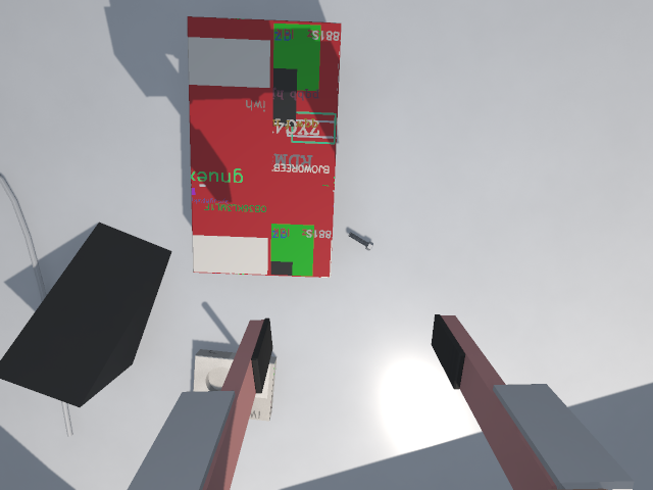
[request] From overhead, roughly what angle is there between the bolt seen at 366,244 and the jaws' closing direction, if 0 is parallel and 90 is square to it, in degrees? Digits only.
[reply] 32
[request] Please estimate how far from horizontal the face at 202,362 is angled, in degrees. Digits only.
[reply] 0
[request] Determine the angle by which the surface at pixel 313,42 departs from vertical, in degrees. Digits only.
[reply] 90
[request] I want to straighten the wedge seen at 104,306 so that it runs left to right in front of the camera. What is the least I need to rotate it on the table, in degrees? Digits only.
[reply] 67
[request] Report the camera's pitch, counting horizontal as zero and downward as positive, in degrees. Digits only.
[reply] 82
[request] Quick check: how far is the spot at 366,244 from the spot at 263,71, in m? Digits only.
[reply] 0.138
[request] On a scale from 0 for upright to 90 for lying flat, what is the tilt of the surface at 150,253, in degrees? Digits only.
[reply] 63
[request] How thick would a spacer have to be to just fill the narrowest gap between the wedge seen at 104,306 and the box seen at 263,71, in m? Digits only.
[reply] 0.035
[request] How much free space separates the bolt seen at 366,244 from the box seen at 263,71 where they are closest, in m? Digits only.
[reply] 0.013
